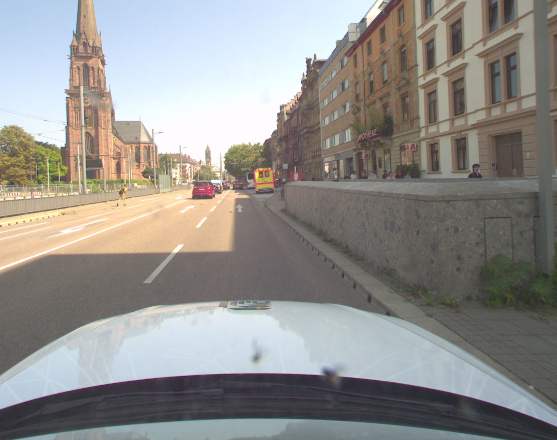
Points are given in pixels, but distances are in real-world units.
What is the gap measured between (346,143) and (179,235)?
1303 inches

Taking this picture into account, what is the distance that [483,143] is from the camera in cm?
1801

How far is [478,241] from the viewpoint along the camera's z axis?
13.2 feet

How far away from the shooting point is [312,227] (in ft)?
30.6

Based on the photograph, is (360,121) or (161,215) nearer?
(161,215)

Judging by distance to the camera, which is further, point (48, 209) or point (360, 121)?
point (360, 121)

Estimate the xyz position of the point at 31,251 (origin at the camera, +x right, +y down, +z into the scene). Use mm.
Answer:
(-5857, 761, 7001)

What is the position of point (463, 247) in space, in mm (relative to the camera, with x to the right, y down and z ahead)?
(2084, 281, 4020)

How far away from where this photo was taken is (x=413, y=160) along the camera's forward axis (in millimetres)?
24530

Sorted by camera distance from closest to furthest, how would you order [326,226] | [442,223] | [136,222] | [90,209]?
[442,223] → [326,226] → [136,222] → [90,209]

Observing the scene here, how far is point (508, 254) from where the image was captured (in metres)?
4.09

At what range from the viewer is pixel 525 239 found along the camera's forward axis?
4072 millimetres

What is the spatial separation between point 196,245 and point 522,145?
53.7 feet

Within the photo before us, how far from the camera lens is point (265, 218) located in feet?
43.9

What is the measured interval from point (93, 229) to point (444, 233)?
10.5 m

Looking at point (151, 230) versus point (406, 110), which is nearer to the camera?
point (151, 230)

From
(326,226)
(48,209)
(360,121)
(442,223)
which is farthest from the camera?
(360,121)

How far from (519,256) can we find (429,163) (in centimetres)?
2098

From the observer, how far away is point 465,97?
1900 cm

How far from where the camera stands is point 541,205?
13.0ft

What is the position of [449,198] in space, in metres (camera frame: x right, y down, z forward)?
(1.93, -0.27, 3.93)

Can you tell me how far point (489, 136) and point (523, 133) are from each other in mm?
2087

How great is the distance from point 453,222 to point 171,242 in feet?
20.4
